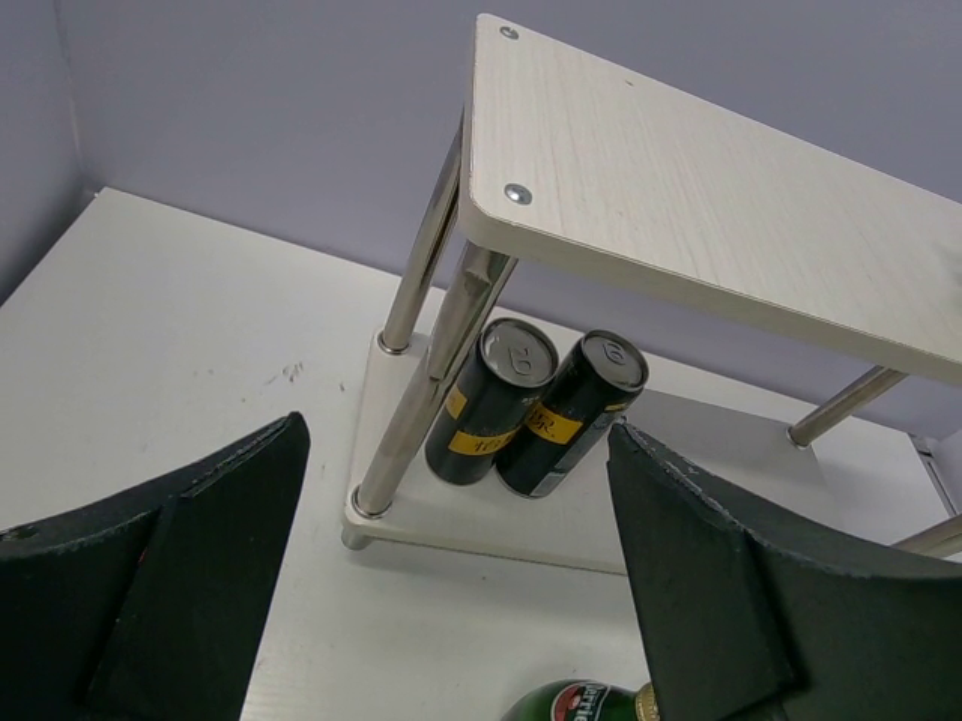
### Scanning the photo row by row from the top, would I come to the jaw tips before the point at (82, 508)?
Yes

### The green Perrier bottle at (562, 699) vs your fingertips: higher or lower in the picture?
Lower

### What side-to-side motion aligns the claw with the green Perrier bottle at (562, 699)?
Right 58 mm

